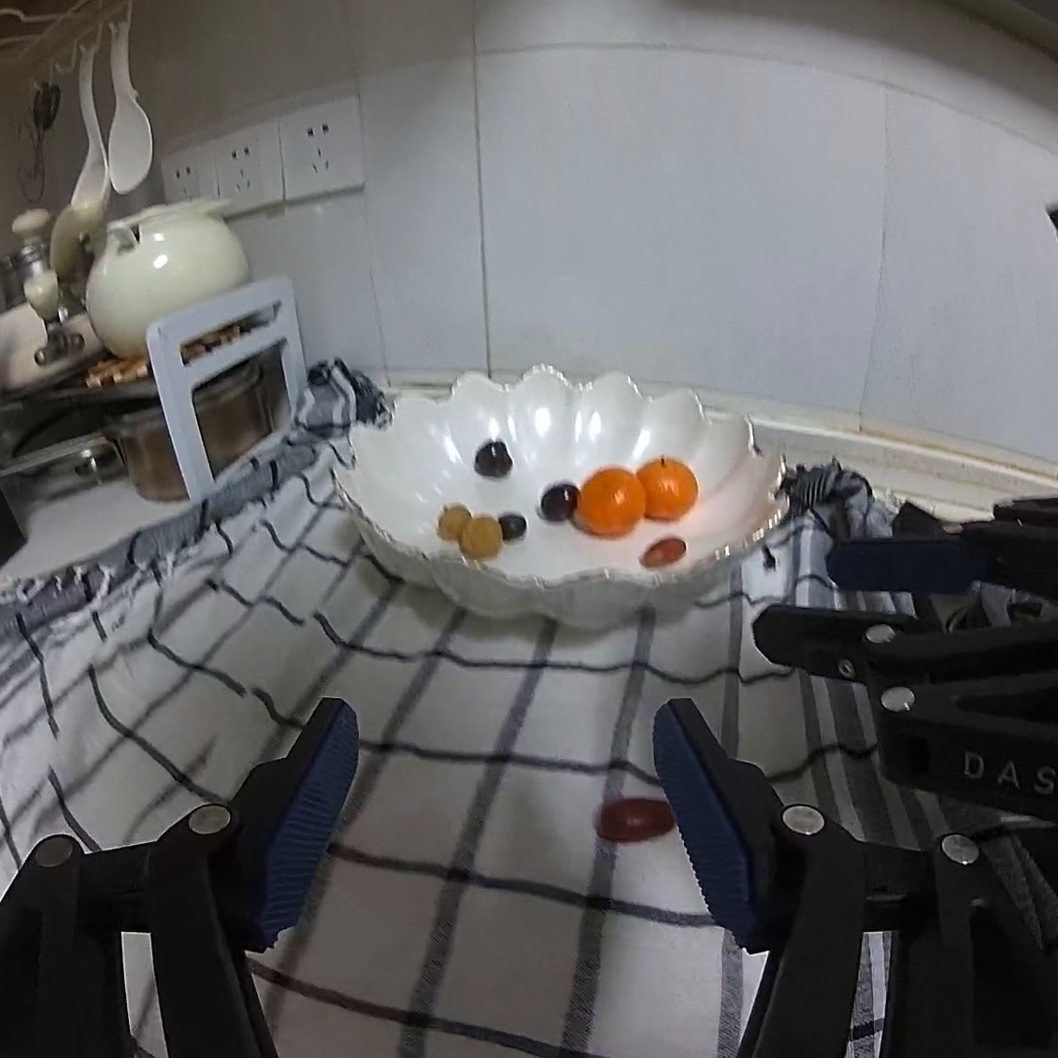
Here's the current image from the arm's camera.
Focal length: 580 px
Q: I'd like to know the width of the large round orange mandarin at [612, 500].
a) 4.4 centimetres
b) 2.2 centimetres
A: a) 4.4 centimetres
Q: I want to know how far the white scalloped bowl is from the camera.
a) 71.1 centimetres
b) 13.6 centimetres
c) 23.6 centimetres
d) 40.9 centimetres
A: d) 40.9 centimetres
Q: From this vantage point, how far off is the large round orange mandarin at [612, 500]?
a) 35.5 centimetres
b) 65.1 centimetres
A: a) 35.5 centimetres
